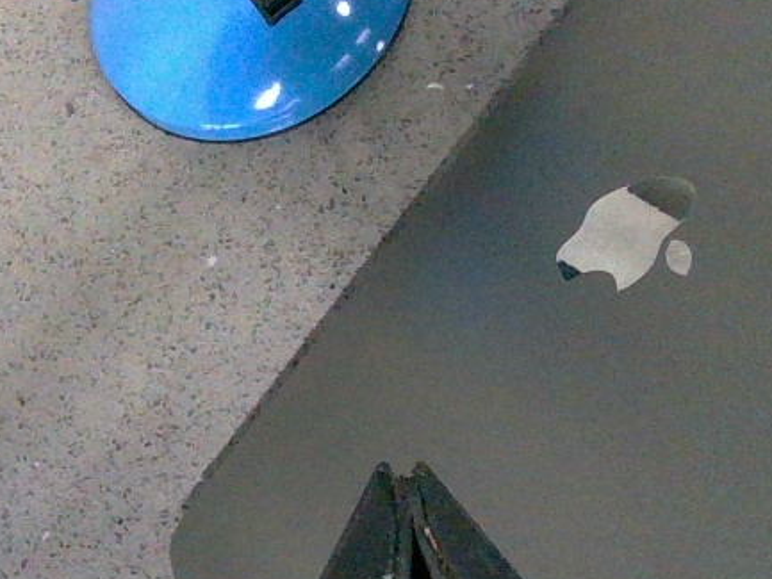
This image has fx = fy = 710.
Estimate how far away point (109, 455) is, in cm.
27.0
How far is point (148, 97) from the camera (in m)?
0.29
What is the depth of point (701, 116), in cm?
23.5
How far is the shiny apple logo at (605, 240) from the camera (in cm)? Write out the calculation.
Physical size ≈ 3.9 cm
Edge pixels: (556, 253), (679, 223)
Apparent size = √((679 - 556)² + (253 - 223)²) = 127 px
Distance from the camera = focal length × physical size / apparent size = 710 × 3.9 / 127 = 21.8 cm
